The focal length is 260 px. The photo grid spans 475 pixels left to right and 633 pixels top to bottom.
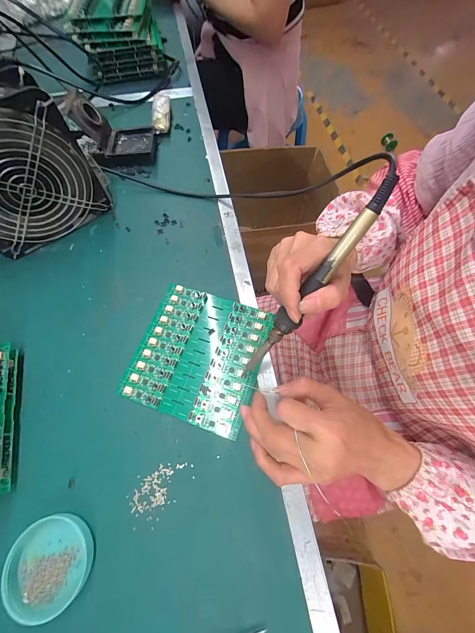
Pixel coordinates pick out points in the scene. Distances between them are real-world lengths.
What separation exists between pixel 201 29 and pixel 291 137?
451 millimetres

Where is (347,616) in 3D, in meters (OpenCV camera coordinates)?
(0.312, 0.854, 0.743)

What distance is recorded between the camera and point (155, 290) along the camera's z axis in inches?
12.69

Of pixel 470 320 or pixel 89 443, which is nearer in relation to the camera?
pixel 470 320

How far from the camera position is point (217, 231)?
362 mm

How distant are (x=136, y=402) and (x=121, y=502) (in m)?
0.086

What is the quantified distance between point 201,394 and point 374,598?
0.967 metres

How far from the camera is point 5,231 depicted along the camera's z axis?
31.1 cm

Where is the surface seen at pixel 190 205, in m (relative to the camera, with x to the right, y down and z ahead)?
(-0.068, -0.161, 0.380)

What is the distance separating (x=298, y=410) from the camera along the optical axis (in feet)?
0.718

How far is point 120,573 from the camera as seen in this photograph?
0.215m

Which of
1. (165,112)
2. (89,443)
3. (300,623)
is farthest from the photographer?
(165,112)

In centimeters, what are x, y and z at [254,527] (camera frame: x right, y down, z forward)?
(1.5, 18.4, 22.8)

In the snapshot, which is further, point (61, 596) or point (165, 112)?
point (165, 112)

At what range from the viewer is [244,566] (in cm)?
21.7

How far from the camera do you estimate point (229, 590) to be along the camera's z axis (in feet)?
0.691

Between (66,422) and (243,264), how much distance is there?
0.264 meters

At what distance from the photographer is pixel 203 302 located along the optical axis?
31.2 centimetres

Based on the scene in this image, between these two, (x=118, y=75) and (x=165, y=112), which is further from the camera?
(x=118, y=75)

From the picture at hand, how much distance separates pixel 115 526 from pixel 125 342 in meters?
0.171

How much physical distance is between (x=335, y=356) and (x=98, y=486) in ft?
1.102

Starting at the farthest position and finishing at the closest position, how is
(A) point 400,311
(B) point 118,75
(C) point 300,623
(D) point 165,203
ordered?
(B) point 118,75
(D) point 165,203
(A) point 400,311
(C) point 300,623

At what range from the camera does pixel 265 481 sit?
9.47 inches
